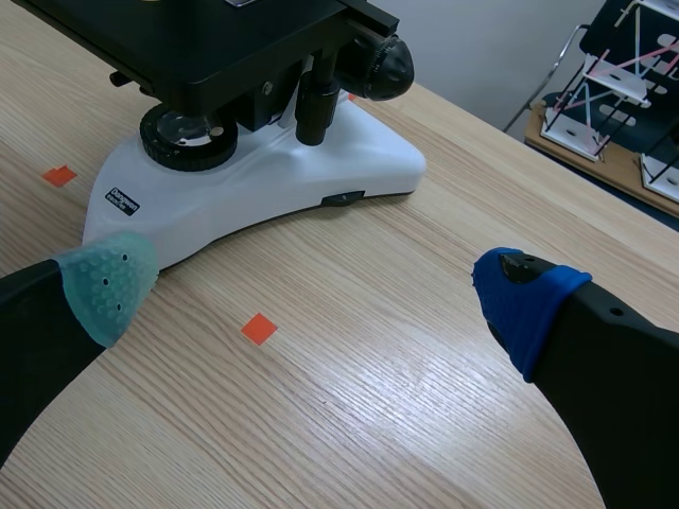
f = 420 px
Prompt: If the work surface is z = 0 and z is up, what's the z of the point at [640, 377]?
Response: ~23.6 cm

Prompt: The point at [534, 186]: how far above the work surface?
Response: ~0.0 cm

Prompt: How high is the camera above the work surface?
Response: ~29.1 cm

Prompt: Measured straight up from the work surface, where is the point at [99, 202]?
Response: ~5.3 cm

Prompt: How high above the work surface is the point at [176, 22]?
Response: ~18.4 cm

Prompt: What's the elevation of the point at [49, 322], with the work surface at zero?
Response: ~20.3 cm

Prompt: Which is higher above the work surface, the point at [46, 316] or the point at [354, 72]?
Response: the point at [46, 316]

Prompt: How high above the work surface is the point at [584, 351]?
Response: ~22.7 cm

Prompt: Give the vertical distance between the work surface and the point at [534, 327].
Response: ~21.6 cm

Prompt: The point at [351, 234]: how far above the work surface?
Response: ~0.0 cm

